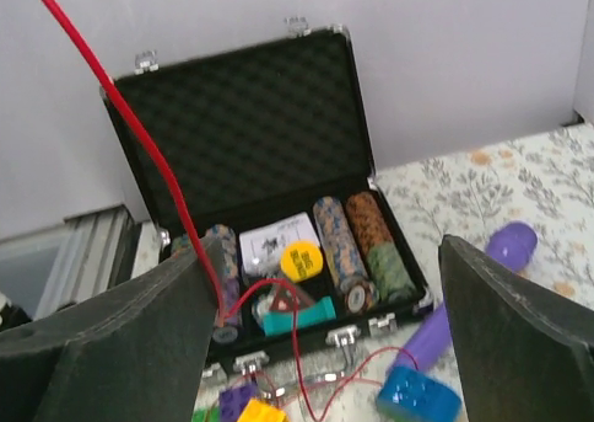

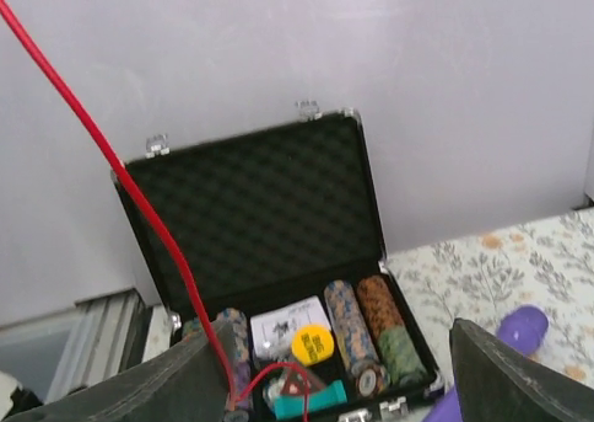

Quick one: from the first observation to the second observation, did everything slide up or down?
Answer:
down
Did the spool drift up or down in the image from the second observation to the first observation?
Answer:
up
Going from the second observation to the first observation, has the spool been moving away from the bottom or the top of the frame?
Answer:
the bottom
